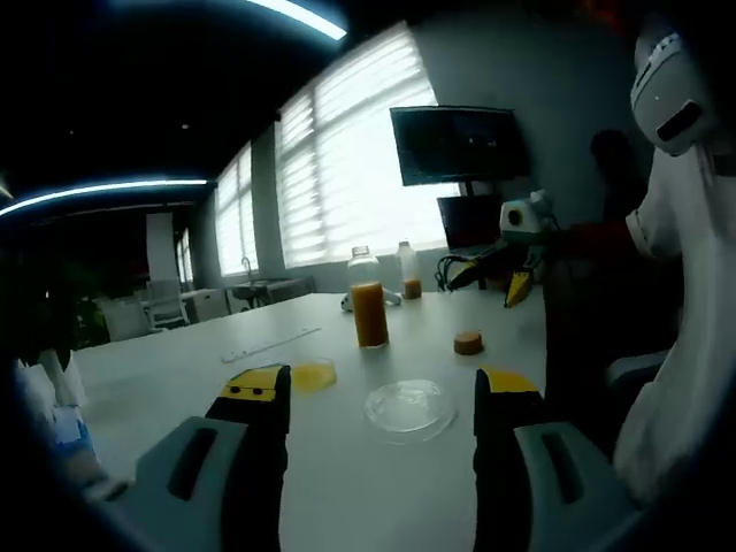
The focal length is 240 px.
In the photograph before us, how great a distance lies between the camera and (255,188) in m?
2.582

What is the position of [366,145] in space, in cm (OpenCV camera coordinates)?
(-7.2, -88.3, 162.6)

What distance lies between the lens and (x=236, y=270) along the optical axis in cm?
321.0

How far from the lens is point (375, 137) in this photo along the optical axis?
61.87 inches

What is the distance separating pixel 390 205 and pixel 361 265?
115.5 cm

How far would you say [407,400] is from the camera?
30.1 cm

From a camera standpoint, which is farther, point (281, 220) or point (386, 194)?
point (281, 220)

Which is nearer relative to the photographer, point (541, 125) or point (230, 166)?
point (541, 125)

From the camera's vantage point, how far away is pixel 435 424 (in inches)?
9.26

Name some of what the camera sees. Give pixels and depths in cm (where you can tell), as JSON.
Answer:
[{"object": "white table", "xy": [184, 380], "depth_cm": 38.5}, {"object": "white coat", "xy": [679, 345]}, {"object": "Petri dish", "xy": [311, 376], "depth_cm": 38.8}, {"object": "monitor", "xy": [460, 144], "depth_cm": 94.5}]

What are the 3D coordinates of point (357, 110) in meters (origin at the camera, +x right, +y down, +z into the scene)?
(-0.150, -1.223, 1.635)

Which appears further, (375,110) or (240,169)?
(240,169)

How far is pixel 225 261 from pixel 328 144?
9.189ft

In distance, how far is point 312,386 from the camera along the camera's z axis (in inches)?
14.18

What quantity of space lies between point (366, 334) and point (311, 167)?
1883 mm

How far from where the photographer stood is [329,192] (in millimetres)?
1881

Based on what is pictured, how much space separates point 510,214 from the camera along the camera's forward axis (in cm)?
34.0

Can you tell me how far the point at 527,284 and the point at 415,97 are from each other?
1.592 m
